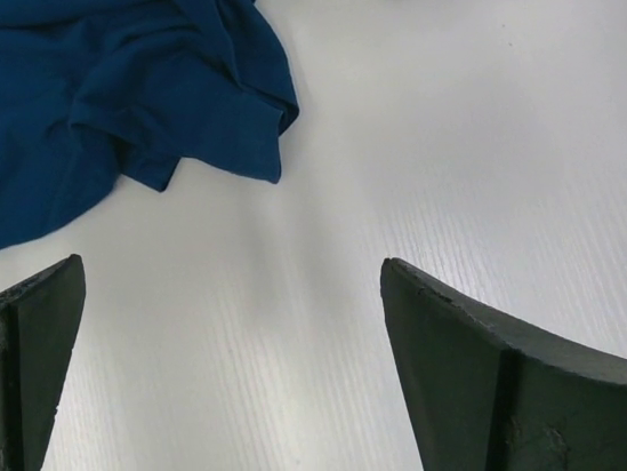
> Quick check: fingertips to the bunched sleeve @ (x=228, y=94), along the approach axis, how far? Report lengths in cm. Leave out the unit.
16.7
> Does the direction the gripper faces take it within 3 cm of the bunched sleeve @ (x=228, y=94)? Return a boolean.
False
